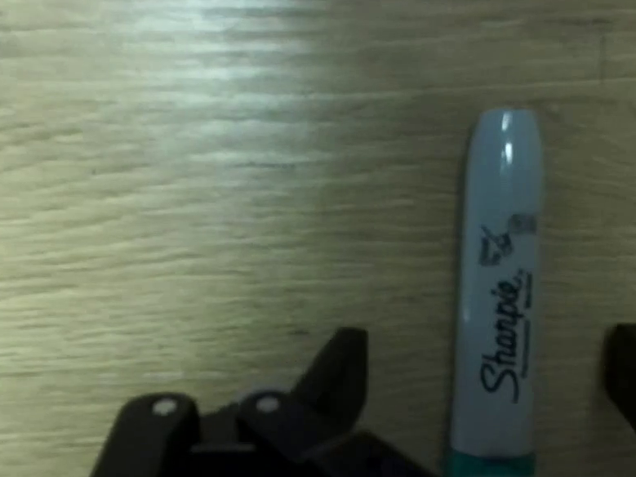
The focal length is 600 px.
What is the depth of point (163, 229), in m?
0.153
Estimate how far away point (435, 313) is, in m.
0.161
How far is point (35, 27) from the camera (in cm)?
14.7
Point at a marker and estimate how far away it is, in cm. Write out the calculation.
Pixel: (500, 326)
Endpoints: (458, 296), (537, 298)
Apparent span = sqrt((537 - 458)^2 + (298 - 296)^2) = 79 px
Actual span: about 2.0 cm
Depth = focal length * actual span / apparent span = 600 * 2.0 / 79 = 15.2 cm
